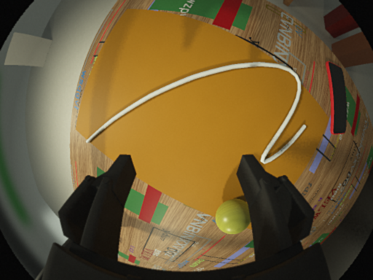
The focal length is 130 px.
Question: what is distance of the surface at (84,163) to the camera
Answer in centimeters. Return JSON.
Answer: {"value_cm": 21.9}

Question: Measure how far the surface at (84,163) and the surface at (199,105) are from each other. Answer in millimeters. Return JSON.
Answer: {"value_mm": 266}

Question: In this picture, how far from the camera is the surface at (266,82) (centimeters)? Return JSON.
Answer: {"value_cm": 14.1}

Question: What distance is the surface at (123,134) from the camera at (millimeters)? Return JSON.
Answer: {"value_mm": 187}

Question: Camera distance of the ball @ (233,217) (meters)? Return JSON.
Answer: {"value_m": 0.140}

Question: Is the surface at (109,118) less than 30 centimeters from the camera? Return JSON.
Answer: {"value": true}

